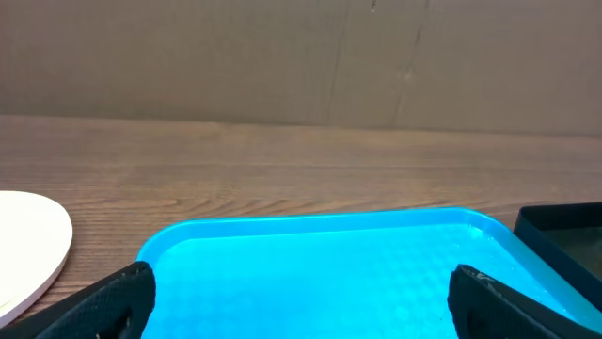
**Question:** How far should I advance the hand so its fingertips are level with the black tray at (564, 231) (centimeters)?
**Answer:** 24.5 cm

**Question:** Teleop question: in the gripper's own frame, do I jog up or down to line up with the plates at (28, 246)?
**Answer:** down

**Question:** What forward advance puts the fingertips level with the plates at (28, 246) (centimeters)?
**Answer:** 15.1 cm

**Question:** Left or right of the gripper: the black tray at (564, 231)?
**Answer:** right

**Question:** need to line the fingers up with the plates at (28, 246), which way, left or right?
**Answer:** left

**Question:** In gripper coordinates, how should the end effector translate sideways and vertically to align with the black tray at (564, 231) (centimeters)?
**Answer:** right by 33.7 cm / down by 16.9 cm

